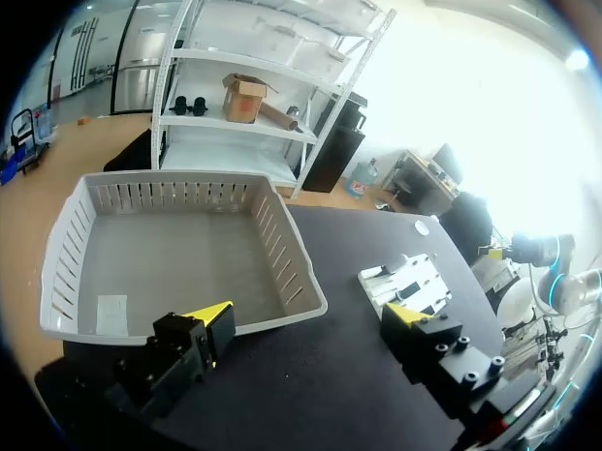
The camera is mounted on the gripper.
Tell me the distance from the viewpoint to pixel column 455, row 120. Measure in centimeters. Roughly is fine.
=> Roughly 211 centimeters.
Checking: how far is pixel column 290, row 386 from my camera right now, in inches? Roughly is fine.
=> Roughly 7 inches.
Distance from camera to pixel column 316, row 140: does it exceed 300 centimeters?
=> No.
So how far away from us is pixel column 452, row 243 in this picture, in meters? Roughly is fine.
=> Roughly 0.71 meters.
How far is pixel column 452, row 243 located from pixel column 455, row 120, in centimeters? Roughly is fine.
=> Roughly 273 centimeters.
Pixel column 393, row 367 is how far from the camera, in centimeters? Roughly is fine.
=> Roughly 24 centimeters.
